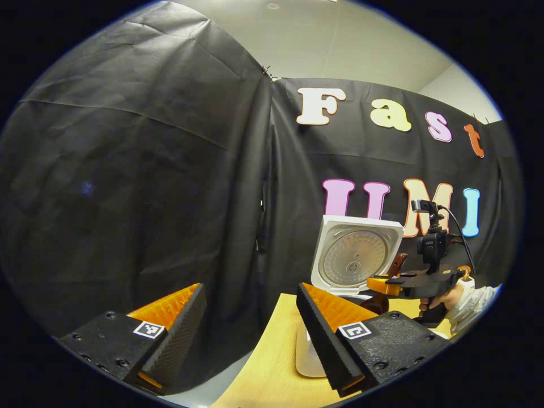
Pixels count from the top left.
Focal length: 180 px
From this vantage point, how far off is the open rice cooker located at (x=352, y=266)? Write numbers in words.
Four hundred forty-one millimetres
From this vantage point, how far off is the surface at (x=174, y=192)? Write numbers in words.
Three hundred seventy-nine millimetres
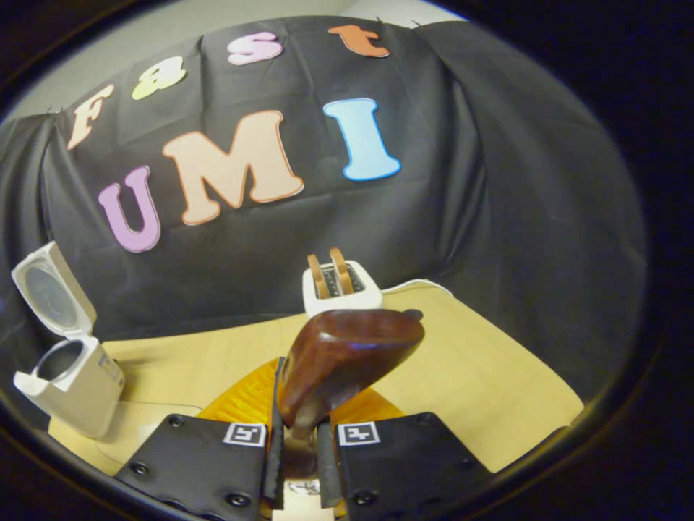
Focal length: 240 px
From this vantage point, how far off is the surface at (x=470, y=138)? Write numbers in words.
Six hundred forty-eight millimetres
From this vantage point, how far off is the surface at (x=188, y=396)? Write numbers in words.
Three hundred sixteen millimetres
